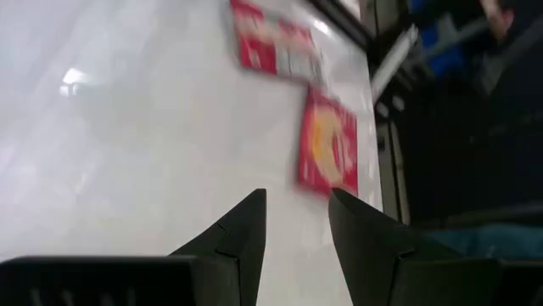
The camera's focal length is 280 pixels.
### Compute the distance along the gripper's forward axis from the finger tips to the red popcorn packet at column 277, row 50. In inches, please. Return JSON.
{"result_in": 11.3}

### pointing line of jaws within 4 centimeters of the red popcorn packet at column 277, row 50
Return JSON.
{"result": false}

